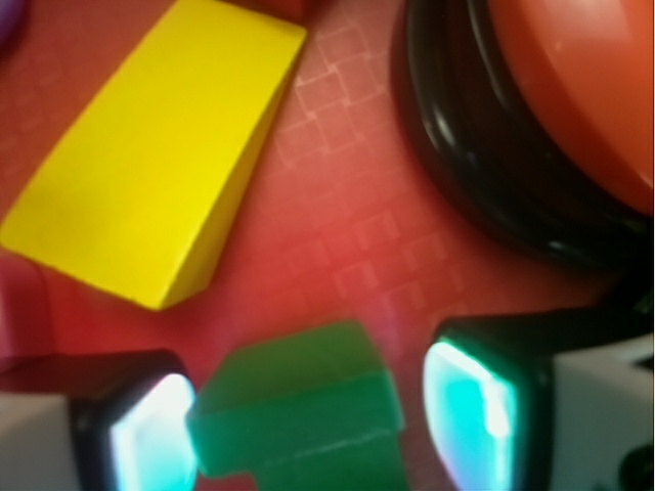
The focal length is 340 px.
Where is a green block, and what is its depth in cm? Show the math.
Position in the image: (302, 414)
Opposite edges: (194, 406), (399, 406)
Apparent size = 399 − 194 = 205 px
Actual size ≈ 3.0 cm
Distance = focal length × actual size / apparent size = 340 × 3.0 / 205 = 5.0 cm
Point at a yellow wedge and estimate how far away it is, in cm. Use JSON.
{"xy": [154, 153], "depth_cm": 5.6}
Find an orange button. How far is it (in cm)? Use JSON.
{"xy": [573, 92], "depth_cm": 4.1}
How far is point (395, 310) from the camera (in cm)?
7.4
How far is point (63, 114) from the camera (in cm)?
7.2
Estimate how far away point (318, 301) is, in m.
0.073
